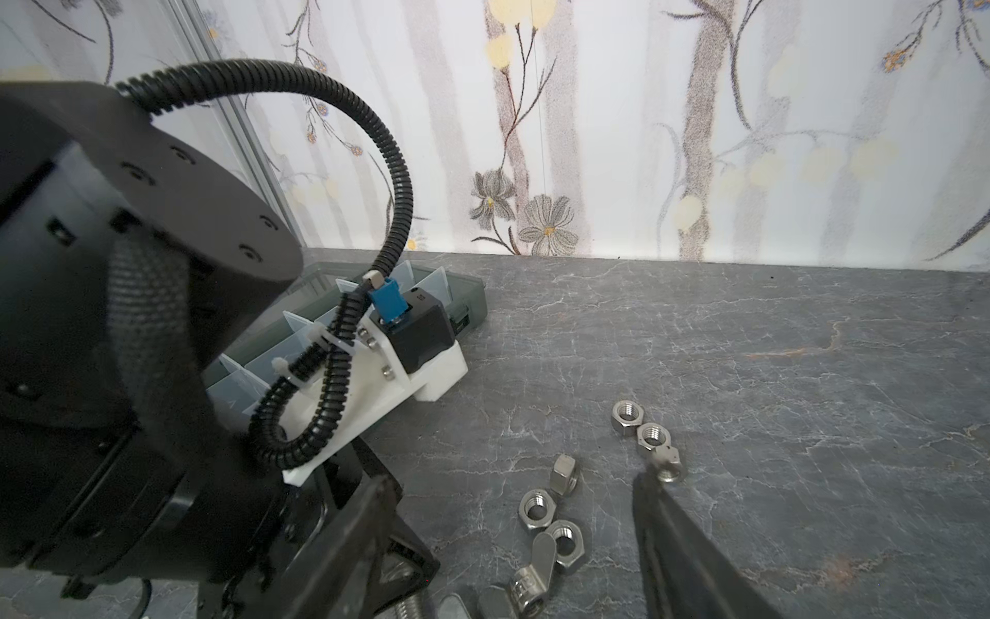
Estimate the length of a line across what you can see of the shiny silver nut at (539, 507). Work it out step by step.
Real size ≈ 2.6 cm
Edges: (520, 519), (553, 499)
Size in pixels = √((553 − 520)² + (519 − 499)²) = 39 px
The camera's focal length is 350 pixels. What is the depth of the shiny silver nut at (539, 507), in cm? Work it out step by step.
Depth = focal length × real size ÷ size in pixels = 350 × 2.6 ÷ 39 = 23.3 cm
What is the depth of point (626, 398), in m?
0.314
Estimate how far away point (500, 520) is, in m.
0.246
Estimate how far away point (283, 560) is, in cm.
13.0
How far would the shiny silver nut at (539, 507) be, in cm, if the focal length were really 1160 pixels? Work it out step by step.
Depth = focal length × real size ÷ size in pixels = 1160 × 2.6 ÷ 39 = 77.3 cm
